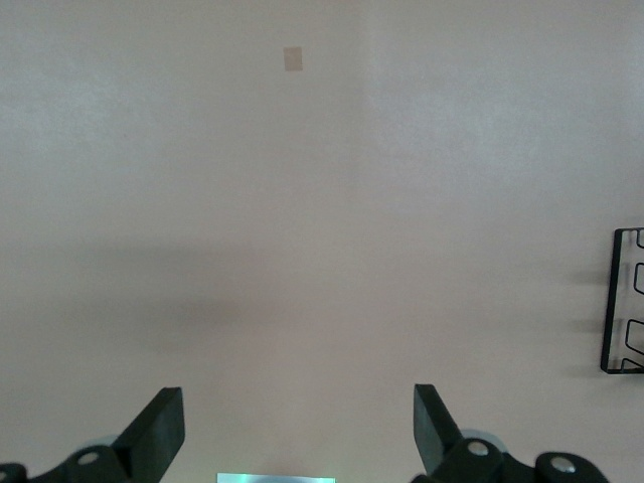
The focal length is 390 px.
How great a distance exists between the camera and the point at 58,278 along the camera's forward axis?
1.877 feet

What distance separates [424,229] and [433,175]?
0.078 metres

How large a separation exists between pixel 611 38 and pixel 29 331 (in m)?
0.928

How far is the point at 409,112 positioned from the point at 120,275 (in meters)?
0.477

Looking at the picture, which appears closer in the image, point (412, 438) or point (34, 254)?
point (34, 254)

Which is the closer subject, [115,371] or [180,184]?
[180,184]

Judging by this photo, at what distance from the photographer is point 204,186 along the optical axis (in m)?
0.550

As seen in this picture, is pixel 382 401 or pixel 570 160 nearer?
pixel 570 160

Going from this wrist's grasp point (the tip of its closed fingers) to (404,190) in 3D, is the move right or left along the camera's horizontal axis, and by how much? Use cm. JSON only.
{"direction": "right", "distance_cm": 12.2}

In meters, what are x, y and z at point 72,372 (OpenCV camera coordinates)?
(-0.391, 0.197, 0.599)

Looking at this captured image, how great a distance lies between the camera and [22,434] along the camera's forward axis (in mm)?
617

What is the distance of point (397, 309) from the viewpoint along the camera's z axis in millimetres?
585

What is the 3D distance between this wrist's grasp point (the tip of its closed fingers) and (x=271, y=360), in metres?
0.455

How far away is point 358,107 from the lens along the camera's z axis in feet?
1.747

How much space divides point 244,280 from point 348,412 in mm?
267

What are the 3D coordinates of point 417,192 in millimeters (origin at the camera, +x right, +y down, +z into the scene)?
(131, -76, 554)

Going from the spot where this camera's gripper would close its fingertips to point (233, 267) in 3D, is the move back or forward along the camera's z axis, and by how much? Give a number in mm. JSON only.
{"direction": "forward", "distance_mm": 407}

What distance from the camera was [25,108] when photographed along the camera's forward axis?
0.529m

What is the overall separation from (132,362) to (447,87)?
2.014 ft

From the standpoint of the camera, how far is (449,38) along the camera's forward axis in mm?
517

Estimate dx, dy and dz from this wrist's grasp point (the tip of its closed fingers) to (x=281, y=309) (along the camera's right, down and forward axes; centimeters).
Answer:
(-5.5, 3.3, 41.9)

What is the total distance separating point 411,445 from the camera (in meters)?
0.626

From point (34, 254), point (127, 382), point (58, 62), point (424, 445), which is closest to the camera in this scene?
point (424, 445)

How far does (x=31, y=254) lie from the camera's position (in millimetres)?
565

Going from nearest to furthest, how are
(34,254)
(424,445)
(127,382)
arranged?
(424,445) < (34,254) < (127,382)

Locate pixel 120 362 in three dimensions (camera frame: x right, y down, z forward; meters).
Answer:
(-0.316, 0.180, 0.597)

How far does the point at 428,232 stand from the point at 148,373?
477 mm
